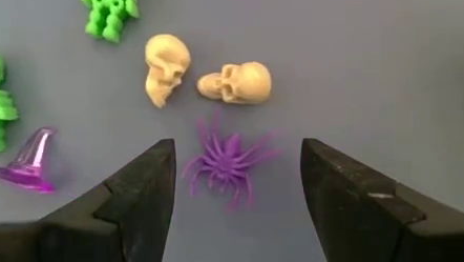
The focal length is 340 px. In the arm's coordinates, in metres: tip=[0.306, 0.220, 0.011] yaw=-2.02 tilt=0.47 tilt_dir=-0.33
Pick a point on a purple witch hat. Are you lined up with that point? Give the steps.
Purple witch hat: at (24, 166)
Where the gripper would land: (240, 152)
Error right in the image ≈ -0.075 m
Error up in the image ≈ -0.005 m
Image right, in the arm's axes = (cos(yaw), sin(yaw)) = (cos(-2.02), sin(-2.02)) = (-0.434, -0.901)
Image up, in the arm's axes = (-sin(yaw), cos(yaw)) = (0.901, -0.434)
Move = error right × image right + error up × image up = -0.075 × (-0.434, -0.901) + (-0.005) × (0.901, -0.434) = (0.028, 0.070) m
Target = tip + move = (0.306, 0.220) + (0.028, 0.070) = (0.334, 0.290) m
Distance to move = √(0.028² + 0.070²) = 0.075 m
Lined up (within 0.02 m)? 0.075 ≥ 0.02, so no
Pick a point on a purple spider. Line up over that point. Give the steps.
Purple spider: at (227, 161)
Where the gripper would land: (240, 152)
Error right in the image ≈ -0.005 m
Error up in the image ≈ -0.003 m
Image right, in the arm's axes = (cos(yaw), sin(yaw)) = (cos(-2.02), sin(-2.02)) = (-0.434, -0.901)
Image up, in the arm's axes = (-sin(yaw), cos(yaw)) = (0.901, -0.434)
Move = error right × image right + error up × image up = -0.005 × (-0.434, -0.901) + (-0.003) × (0.901, -0.434) = (-0.001, 0.006) m
Target = tip + move = (0.306, 0.220) + (-0.001, 0.006) = (0.305, 0.226) m
Distance to move = √((-0.001)² + 0.006²) = 0.006 m
Lined up before the move (within 0.02 m)? 0.006 < 0.02, so yes
